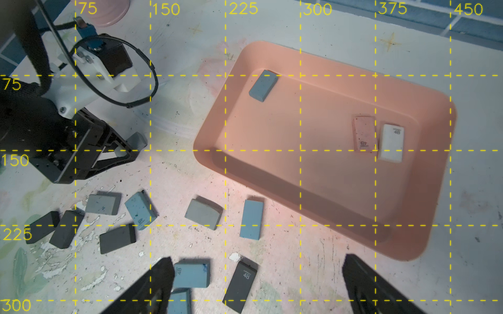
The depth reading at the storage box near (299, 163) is 246 mm.
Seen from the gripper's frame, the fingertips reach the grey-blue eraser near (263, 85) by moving 14 mm to the right, 63 mm up and 231 mm forward.
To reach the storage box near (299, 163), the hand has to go right.
